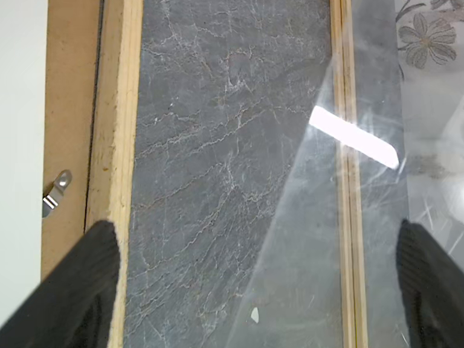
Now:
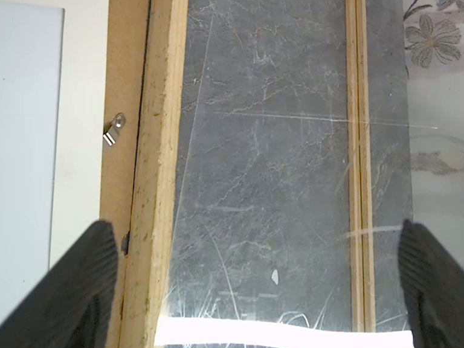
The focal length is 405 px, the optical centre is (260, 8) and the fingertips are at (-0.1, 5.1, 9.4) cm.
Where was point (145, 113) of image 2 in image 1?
[95, 166]
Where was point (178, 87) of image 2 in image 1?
[130, 136]
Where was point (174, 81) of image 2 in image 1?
[125, 131]
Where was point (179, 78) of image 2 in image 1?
[130, 126]
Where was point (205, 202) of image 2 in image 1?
[171, 249]
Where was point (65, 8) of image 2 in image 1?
out of view
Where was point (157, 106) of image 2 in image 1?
[106, 160]
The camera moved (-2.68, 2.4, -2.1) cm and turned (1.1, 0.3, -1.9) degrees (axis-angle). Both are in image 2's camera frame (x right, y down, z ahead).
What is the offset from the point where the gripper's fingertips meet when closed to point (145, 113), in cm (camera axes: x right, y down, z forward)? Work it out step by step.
Match in image 1: (95, 166)
Lens distortion: small
With the camera's turn undone = (95, 166) rotated by (-1.1, -0.3, 1.9) degrees = (86, 170)
Disparity in x = 86 - 145 = -59 px
Pixels from centre = 86 - 260 = -174 px
Depth = (focal length * move right - pixels from centre * move ahead) / disparity = (405 * (-2.68) - (-174) * (-2.1)) / (-59) = (-1085.4 - 365.4) / (-59) = -1450.8 / (-59) = 24.6 cm
Right of the camera: about -7.0 cm
Down from the camera: about 6.0 cm
From the fingertips = (right, down, depth) - fingertips = (-7.0, 6.0, 24.6) - (-0.1, 5.1, 9.4) = (-6.9, 0.9, 15.2) cm
Between the fingers? no
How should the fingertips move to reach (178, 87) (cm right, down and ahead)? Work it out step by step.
Match in image 1: (130, 136)
Lens distortion: small
With the camera's turn undone = (130, 136) rotated by (-1.1, -0.3, 1.9) degrees = (123, 140)
Disparity in x = 123 - 178 = -55 px
Pixels from centre = 123 - 260 = -137 px
Depth = (focal length * move right - pixels from centre * move ahead) / disparity = (405 * (-2.68) - (-137) * (-2.1)) / (-55) = (-1085.4 - 287.7) / (-55) = -1373.1 / (-55) = 25.0 cm
Right of the camera: about -5.1 cm
Down from the camera: about 4.6 cm
From the fingertips = (right, down, depth) - fingertips = (-5.1, 4.6, 25.0) - (-0.1, 5.1, 9.4) = (-5.0, -0.5, 15.6) cm
Between the fingers? no
